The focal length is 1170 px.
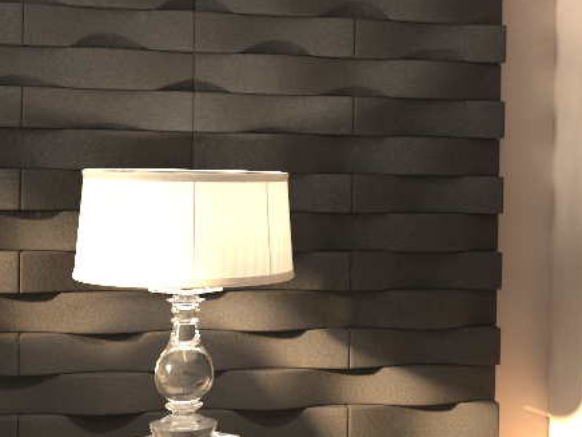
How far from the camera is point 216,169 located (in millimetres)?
3013

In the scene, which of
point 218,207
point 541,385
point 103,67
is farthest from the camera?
point 541,385

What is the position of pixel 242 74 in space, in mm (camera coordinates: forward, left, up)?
(2984, 119, 362)

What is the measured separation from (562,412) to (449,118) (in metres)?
0.83

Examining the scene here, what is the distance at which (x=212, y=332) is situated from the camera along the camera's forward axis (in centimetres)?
301

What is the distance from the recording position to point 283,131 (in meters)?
3.02

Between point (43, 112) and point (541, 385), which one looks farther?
point (541, 385)

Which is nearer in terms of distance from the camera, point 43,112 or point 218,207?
point 218,207

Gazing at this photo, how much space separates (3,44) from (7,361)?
76cm

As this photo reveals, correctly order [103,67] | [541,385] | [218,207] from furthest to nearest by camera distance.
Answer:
[541,385]
[103,67]
[218,207]

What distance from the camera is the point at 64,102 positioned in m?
2.96

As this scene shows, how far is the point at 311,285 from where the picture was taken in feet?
9.96

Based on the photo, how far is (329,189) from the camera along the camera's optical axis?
119 inches

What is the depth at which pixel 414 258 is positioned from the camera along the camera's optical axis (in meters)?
3.07

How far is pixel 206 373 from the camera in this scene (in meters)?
2.59

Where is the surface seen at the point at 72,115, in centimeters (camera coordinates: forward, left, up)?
(297, 52, 25)

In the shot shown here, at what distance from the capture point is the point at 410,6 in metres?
3.00

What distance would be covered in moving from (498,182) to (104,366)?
1095mm

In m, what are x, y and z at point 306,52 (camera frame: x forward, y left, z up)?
(3.01, -0.04, 0.42)

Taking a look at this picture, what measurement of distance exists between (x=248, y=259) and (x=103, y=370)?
0.76m

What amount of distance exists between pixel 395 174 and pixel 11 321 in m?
1.01

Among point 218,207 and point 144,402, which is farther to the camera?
point 144,402

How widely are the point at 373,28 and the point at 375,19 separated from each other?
0.14 ft
